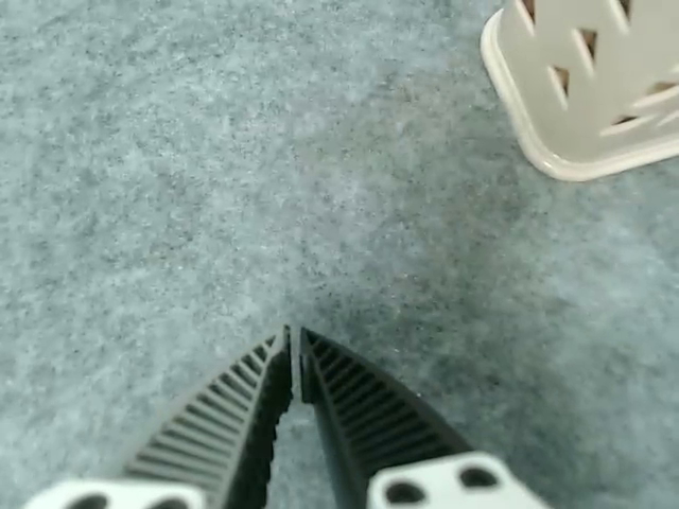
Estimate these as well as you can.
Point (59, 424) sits 6.2 inches from the camera.
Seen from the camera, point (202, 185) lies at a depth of 6.6 inches.
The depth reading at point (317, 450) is 6.0 inches.
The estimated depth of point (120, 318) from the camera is 6.4 inches.
